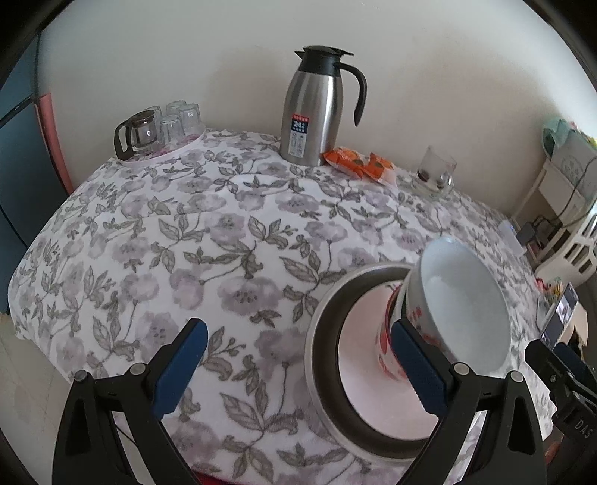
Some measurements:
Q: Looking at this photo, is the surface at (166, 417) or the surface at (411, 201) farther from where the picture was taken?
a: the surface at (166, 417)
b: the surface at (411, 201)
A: b
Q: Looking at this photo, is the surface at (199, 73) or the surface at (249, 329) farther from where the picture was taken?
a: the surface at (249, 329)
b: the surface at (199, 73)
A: b
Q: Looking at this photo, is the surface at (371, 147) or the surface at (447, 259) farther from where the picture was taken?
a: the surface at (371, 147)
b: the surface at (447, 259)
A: a
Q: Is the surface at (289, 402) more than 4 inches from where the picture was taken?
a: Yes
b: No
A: a
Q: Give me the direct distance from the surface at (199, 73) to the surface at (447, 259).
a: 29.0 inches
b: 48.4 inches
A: a
